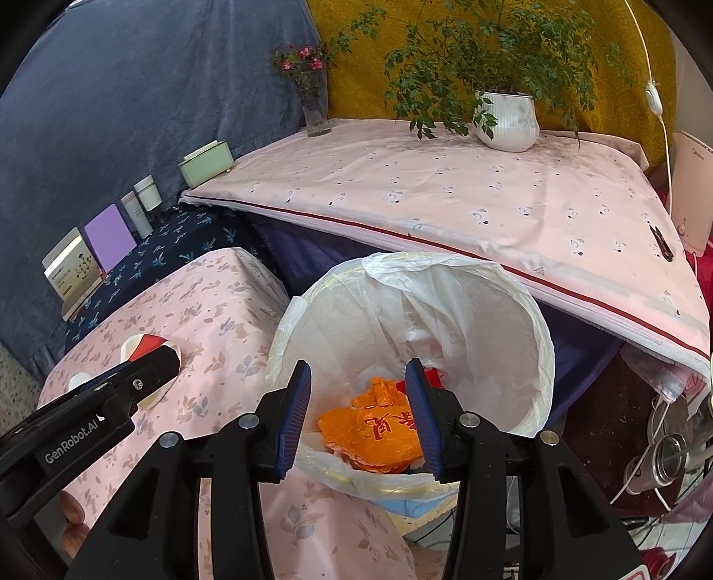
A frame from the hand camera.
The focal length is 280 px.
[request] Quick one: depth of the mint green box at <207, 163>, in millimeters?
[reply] I'd say 779 mm.
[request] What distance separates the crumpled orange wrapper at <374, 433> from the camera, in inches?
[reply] Its depth is about 10.2 in.
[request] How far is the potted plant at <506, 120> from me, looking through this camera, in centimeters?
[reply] I'd say 43.5 cm.
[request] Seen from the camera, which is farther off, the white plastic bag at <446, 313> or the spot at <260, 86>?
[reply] The spot at <260, 86> is farther.
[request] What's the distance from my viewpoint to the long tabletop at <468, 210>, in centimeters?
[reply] It's 32.1 cm away.
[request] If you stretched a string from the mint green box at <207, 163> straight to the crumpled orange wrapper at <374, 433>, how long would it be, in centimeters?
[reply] Close to 94.5 cm.
